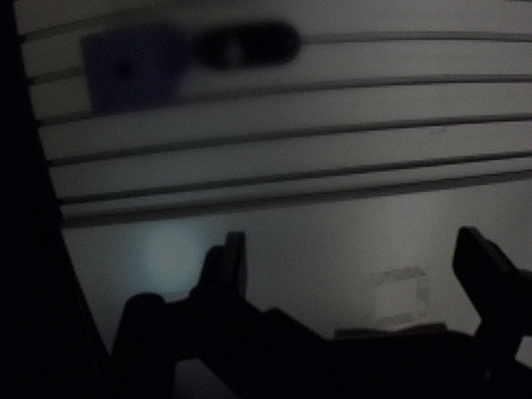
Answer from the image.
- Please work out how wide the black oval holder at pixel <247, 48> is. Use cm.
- 4.4 cm
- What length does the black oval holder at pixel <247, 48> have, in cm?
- 10.7 cm
